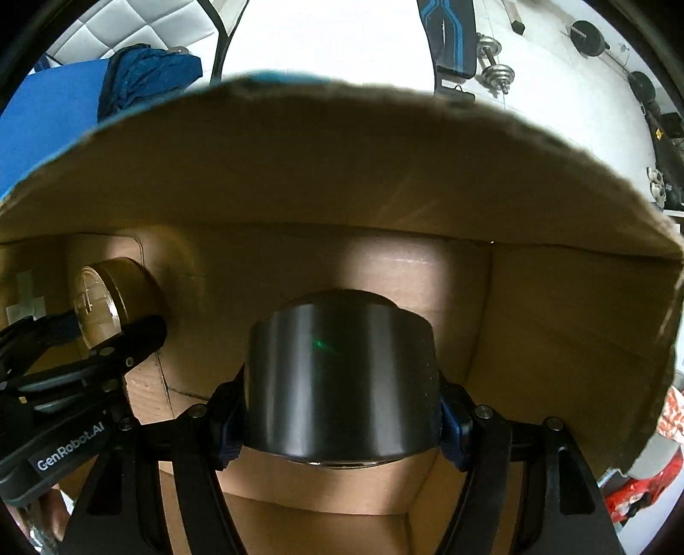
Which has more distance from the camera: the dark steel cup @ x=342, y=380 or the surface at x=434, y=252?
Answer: surface at x=434, y=252
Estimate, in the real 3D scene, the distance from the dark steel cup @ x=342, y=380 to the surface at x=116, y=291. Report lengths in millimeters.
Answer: 139
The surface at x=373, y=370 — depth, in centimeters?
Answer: 6.8
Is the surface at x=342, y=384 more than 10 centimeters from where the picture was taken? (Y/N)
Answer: N
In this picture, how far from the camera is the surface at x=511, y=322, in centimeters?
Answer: 12.4
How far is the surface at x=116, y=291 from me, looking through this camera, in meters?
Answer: 0.112
